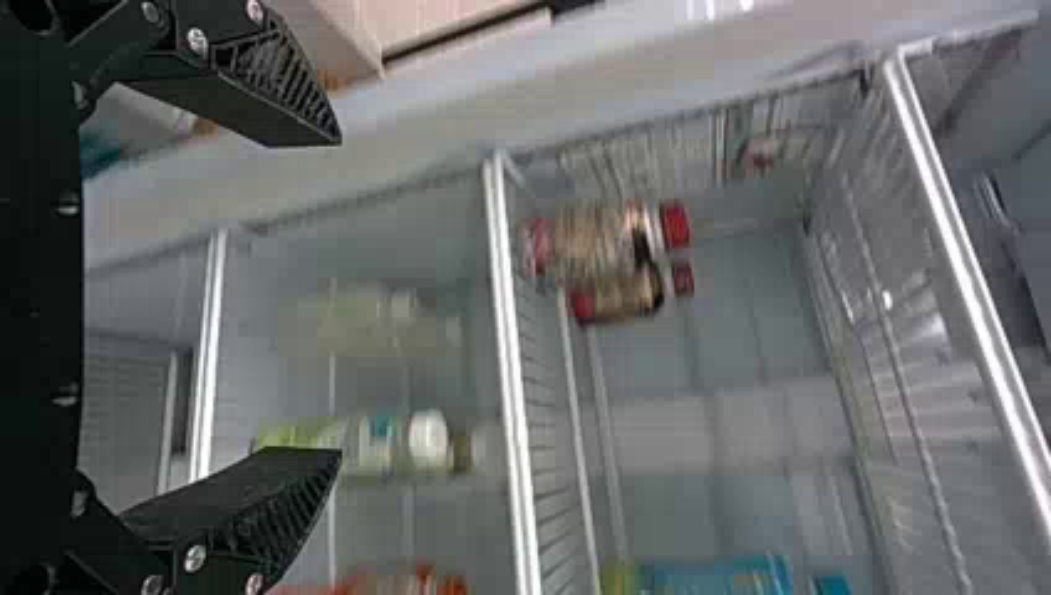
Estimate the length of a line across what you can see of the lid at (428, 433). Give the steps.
Physical span ≈ 4.6 cm
Edge pixels: (428, 410), (428, 464)
Span in the image = 464 - 410 = 54 px
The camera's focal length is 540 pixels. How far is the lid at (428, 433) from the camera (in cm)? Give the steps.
Depth = focal length × physical span / span in the image = 540 × 4.6 / 54 = 46.0 cm
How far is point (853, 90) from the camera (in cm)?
41.4
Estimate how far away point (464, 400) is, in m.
0.750
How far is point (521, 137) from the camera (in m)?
0.434
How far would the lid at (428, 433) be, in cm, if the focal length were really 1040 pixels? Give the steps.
Depth = focal length × physical span / span in the image = 1040 × 4.6 / 54 = 88.6 cm
